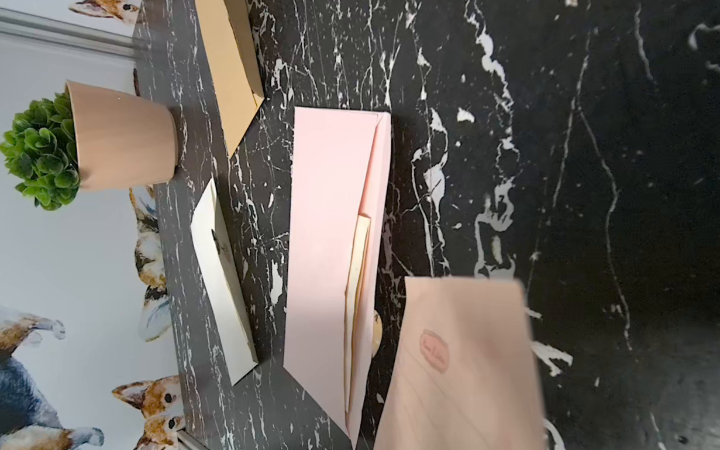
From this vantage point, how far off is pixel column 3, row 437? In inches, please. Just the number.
25
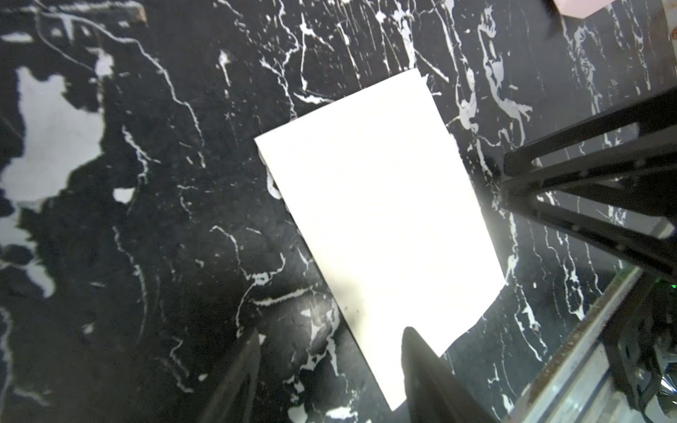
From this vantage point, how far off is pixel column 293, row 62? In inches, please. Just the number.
4
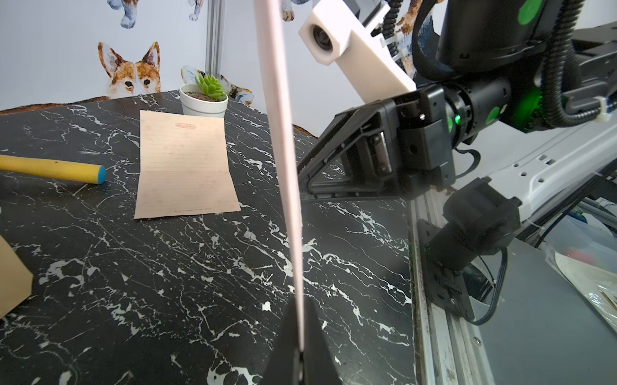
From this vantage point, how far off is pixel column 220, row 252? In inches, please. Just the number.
11
